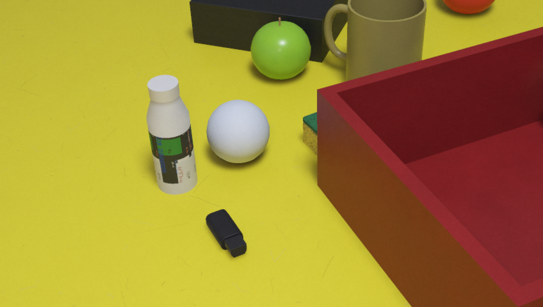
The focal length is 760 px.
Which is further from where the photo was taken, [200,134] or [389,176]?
[200,134]

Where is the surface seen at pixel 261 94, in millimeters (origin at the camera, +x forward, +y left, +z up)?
(941, 12, 73)

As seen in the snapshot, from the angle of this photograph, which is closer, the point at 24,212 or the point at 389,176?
the point at 389,176

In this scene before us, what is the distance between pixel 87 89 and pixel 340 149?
1.318ft

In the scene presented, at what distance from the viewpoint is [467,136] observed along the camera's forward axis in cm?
83.3

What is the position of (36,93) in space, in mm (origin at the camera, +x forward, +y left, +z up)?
(965, 299, 77)

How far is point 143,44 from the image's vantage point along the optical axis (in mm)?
1054

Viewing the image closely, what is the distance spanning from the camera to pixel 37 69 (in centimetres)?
101.2

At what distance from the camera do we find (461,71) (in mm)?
773

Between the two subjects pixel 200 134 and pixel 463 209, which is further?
pixel 200 134

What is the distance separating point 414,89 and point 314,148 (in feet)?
0.44

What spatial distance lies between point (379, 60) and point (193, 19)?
285mm

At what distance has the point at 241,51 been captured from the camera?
1.03m

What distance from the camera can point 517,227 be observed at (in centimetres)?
73.3

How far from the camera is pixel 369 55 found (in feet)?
2.88

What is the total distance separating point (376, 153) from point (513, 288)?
0.17m

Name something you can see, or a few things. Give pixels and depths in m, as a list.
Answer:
- bottle [170, 137]: 0.751 m
- plug [226, 232]: 0.723 m
- mug [378, 36]: 0.858 m
- ball [237, 131]: 0.788 m

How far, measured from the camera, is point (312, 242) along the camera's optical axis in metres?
0.73
